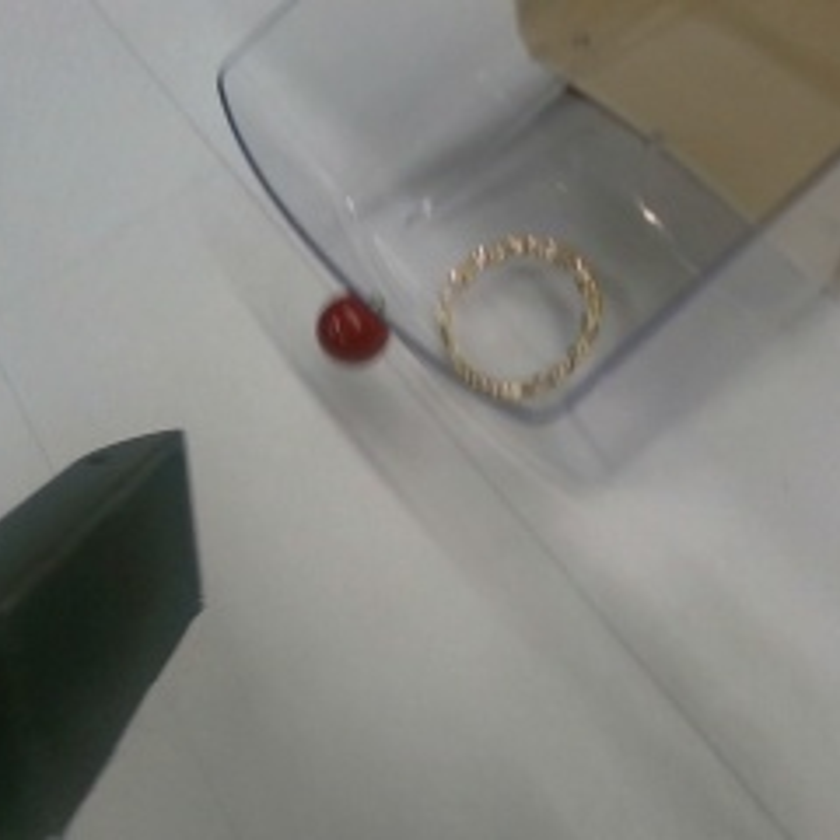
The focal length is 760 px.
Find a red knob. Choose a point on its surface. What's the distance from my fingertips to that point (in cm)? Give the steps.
Where the fingertips would meet: pixel (527, 463), depth ≈ 11.2 cm
Red knob: pixel (351, 330), depth ≈ 17.3 cm
Ahead = object depth − fingertip depth = 17.3 − 11.2 = 6.1 cm
Right of the fingertips ≈ -3.5 cm
Down from the fingertips ≈ -2.7 cm
Distance = √(ahead² + right² + down²) = √(6.1² + (-3.5)² + (-2.7)²) = 7.5 cm
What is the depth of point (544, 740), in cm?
16.3
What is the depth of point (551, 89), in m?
0.24
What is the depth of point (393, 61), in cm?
25.4
